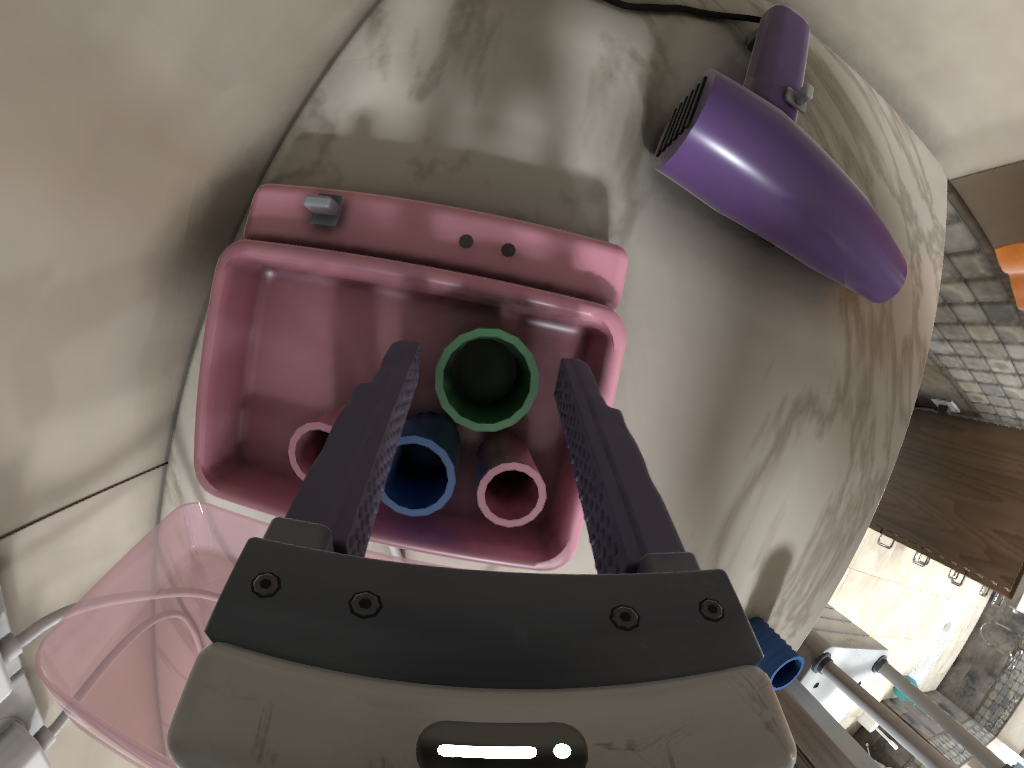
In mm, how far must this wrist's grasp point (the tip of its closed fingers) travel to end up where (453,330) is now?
60

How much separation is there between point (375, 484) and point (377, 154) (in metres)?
0.213

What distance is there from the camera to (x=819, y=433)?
26.8cm

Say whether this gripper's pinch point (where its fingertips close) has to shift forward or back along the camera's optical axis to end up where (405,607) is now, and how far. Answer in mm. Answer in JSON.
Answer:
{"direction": "back", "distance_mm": 115}

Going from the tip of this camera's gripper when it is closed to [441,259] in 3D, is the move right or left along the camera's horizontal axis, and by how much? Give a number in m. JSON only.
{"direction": "left", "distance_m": 0.024}

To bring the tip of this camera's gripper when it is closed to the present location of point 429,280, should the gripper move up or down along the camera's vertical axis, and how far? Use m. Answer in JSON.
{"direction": "up", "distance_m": 0.038}

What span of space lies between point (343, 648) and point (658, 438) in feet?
0.784

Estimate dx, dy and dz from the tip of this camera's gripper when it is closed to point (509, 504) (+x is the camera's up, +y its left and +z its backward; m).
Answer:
(-0.060, -0.008, -0.019)

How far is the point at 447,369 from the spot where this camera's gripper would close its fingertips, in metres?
0.025

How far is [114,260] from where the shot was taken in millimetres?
133

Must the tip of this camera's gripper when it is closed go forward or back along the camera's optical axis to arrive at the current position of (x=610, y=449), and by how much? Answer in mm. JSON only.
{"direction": "back", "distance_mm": 56}

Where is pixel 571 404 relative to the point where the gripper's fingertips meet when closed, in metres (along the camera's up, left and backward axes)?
(-0.013, -0.029, 0.026)

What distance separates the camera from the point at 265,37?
0.488ft

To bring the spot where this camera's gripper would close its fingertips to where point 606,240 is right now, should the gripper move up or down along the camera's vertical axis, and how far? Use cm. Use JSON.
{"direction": "up", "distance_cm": 7.9}

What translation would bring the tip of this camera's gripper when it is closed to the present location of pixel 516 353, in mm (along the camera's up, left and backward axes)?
(8, -11, -23)

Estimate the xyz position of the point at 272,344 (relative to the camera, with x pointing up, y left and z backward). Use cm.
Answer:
(2.2, 13.2, -21.2)

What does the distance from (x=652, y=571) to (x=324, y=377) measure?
19.5cm

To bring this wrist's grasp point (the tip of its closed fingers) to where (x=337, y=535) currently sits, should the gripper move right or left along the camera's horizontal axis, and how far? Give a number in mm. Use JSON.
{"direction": "left", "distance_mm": 24}

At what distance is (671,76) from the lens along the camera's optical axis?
9.21 inches

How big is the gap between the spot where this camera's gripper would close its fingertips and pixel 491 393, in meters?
0.058
